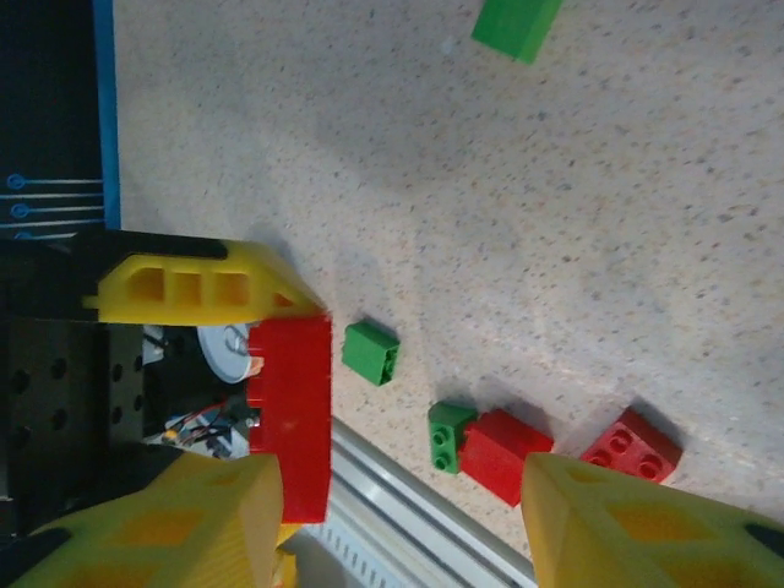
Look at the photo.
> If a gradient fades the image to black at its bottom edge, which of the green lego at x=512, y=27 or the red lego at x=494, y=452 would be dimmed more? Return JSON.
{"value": "the red lego"}
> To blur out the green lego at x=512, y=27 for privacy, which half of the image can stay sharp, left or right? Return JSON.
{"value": "left"}
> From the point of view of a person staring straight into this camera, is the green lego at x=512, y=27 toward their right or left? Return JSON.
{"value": "left"}
